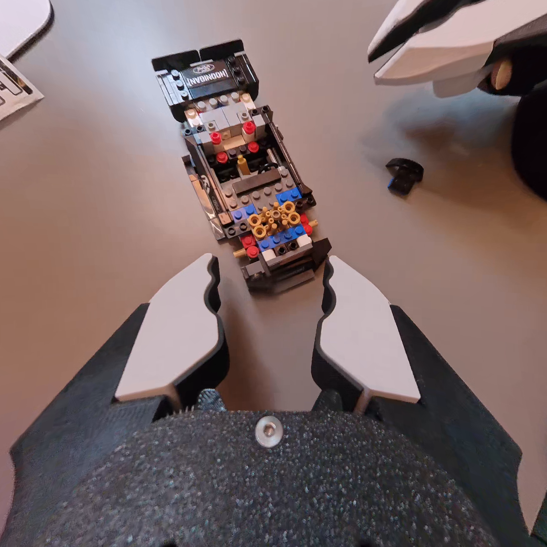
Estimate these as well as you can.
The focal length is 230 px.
Operator: If you measured straight from the spot at 306,137 to the spot at 124,189 with a ruler, what would you get?
A: 20.7 centimeters
B: 14.6 centimeters
Robot: B
Operator: If you measured straight from the spot at 437,247 to the spot at 475,71 with a ruler, what would you get?
A: 5.2 centimeters
B: 1.1 centimeters
C: 11.3 centimeters
D: 2.4 centimeters
Robot: C
Operator: If you measured straight from the spot at 309,271 to the spot at 381,201 with a ruler, what would you get?
A: 5.1 centimeters
B: 8.7 centimeters
C: 15.1 centimeters
D: 2.9 centimeters
Robot: B
Operator: Along the viewing direction, how far away is the spot at 381,201?
A: 28.3 centimeters
B: 12.4 centimeters
C: 18.7 centimeters
Robot: C
Operator: What's the camera's distance to the spot at 409,19?
A: 12.9 centimeters
B: 7.4 centimeters
Robot: A
Operator: Camera distance of the spot at 306,137?
A: 6.7 centimeters
B: 18.9 centimeters
C: 13.4 centimeters
D: 9.5 centimeters
Robot: B
Operator: Is the spot at 437,247 more in the foreground than the spot at 475,71?
A: No
B: Yes
Robot: A
Operator: Find the depth of the spot at 124,189.
A: 35.6 centimeters
B: 16.5 centimeters
C: 7.7 centimeters
Robot: B
